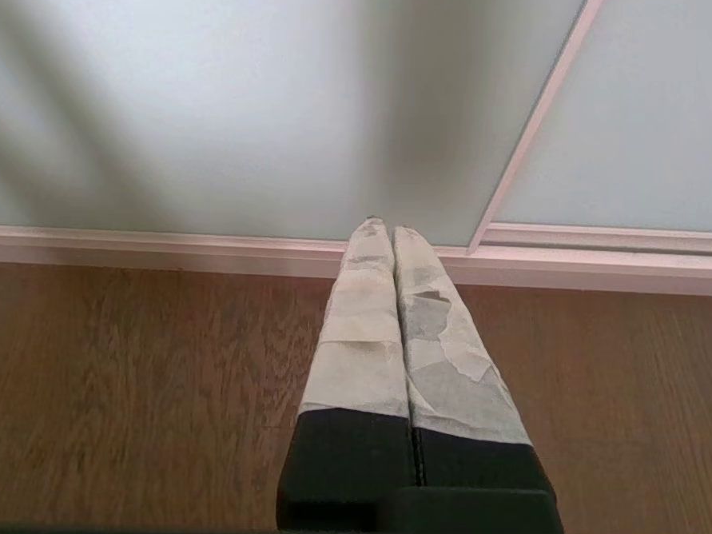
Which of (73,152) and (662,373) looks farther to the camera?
(662,373)

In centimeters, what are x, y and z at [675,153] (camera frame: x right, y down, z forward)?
(34.1, -12.1, 55.2)

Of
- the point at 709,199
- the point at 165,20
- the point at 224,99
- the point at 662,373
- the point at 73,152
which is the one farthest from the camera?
the point at 662,373

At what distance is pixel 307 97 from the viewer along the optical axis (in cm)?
48.1

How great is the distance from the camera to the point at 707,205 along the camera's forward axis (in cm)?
63.7

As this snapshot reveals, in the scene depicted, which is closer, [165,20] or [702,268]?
[165,20]

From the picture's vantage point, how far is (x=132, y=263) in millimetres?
753

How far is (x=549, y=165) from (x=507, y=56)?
16.8 centimetres

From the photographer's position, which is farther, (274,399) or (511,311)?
(511,311)

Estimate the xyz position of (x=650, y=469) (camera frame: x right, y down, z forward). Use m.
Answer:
(0.386, 0.267, 0.675)

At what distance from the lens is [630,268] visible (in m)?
0.765

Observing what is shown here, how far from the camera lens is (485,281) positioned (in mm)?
794

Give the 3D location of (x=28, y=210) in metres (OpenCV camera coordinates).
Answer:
(-0.448, -0.077, 0.671)

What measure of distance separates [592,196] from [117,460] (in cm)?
68.2

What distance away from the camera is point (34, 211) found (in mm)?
675

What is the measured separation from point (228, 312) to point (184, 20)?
42.9 cm

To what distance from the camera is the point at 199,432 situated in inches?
26.19

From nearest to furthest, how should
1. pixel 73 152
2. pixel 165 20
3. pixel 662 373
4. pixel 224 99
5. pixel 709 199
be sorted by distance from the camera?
pixel 165 20 → pixel 224 99 → pixel 73 152 → pixel 709 199 → pixel 662 373

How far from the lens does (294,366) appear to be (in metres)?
0.711

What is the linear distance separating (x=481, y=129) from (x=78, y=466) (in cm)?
63.8

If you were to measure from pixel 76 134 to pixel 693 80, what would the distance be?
0.609 meters

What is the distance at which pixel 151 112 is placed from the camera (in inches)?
19.82

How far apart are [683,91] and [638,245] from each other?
11.99 inches
